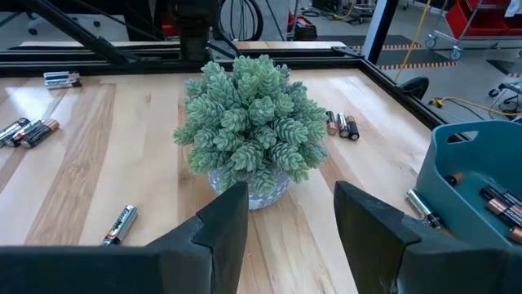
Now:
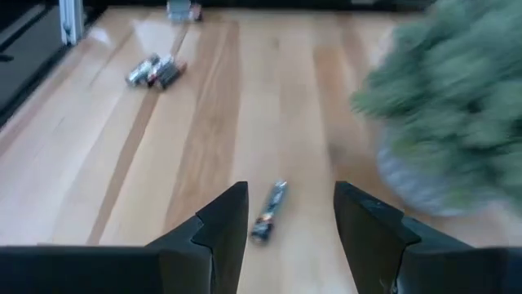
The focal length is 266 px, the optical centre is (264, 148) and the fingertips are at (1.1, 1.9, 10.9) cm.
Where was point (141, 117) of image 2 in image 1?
[5, 171]
